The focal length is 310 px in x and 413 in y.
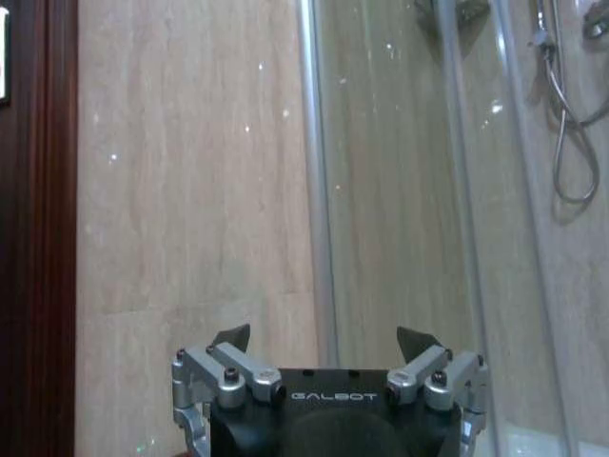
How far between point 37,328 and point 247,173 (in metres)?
0.406

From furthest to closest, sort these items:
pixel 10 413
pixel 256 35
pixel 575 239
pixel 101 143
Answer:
1. pixel 575 239
2. pixel 256 35
3. pixel 101 143
4. pixel 10 413

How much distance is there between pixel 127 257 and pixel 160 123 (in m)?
0.198

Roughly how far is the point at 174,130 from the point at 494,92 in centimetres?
58.1

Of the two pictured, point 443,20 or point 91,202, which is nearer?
point 91,202

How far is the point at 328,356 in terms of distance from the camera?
2.429ft

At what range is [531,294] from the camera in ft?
1.572

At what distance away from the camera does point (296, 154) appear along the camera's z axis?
0.772 metres

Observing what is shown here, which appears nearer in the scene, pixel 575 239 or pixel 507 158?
pixel 507 158

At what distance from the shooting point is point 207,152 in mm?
633

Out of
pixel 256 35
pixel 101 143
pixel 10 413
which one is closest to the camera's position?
pixel 10 413

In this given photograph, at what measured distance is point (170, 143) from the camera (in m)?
0.590

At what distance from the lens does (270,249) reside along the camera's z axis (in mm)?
696

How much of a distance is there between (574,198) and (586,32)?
42.2 centimetres

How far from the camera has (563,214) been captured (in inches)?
42.25

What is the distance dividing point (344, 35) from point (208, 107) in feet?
1.195

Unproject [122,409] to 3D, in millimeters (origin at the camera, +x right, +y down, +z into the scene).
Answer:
(-306, 217, 494)

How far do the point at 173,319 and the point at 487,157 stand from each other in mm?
588

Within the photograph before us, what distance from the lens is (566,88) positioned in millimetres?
1091

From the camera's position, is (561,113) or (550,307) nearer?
(550,307)

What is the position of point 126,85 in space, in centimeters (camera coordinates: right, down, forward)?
(-33.5, -19.8, 55.4)

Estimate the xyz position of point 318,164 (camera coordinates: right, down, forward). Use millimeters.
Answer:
(18, -128, 791)

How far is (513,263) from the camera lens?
494mm
